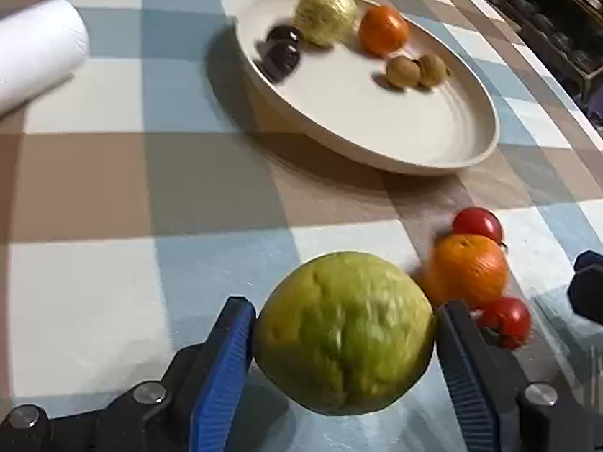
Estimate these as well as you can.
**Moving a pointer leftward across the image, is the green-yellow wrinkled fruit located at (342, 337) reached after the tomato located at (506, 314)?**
yes

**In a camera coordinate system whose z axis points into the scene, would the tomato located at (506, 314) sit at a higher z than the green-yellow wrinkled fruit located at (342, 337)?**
yes

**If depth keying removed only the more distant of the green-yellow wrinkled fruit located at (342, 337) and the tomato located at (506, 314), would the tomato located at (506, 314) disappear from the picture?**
yes

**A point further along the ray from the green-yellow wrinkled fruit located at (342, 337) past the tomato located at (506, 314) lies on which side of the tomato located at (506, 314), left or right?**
right

